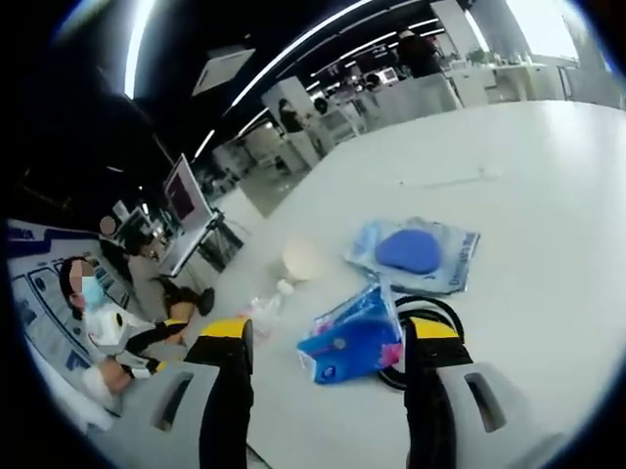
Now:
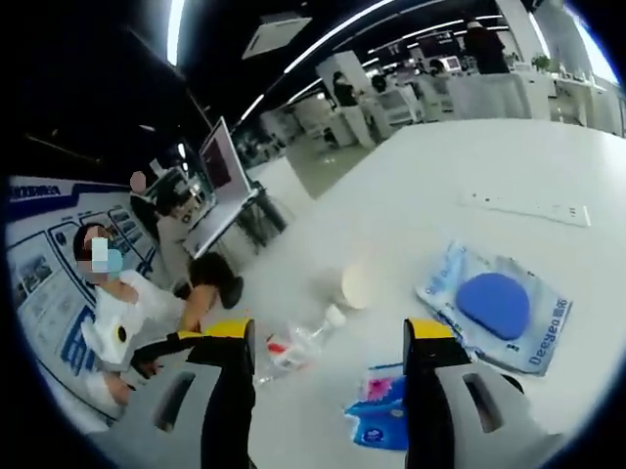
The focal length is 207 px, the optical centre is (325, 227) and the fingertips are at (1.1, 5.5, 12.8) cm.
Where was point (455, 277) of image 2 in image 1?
[373, 241]
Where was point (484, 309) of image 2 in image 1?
[400, 256]
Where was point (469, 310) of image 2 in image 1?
[388, 260]
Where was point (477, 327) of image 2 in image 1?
[397, 271]
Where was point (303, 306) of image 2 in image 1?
[261, 289]
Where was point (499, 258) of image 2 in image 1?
[409, 219]
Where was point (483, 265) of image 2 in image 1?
[396, 227]
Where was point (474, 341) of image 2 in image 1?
[394, 280]
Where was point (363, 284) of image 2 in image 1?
[303, 260]
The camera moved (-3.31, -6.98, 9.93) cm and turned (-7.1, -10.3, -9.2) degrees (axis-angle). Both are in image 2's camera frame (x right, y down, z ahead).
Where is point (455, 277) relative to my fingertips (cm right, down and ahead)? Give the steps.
Same point in image 1: (373, 241)
Lens distortion: too large to triangulate
Depth ≈ 23.5 cm
Right of the camera ≈ 17.5 cm
Down from the camera ≈ 6.8 cm
From the fingertips = (right, down, depth) - fingertips = (17.5, 6.8, 23.5) - (1.1, 5.5, 12.8) = (16.4, 1.3, 10.7) cm
Would closing now pinch that exact spot? no
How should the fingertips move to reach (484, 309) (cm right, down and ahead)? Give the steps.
Same point in image 1: (400, 256)
Lens distortion: too large to triangulate
Depth ≈ 17.9 cm
Right of the camera ≈ 19.0 cm
Down from the camera ≈ 9.8 cm
From the fingertips = (right, down, depth) - fingertips = (19.0, 9.8, 17.9) - (1.1, 5.5, 12.8) = (17.9, 4.3, 5.1) cm
Would closing now pinch that exact spot? no
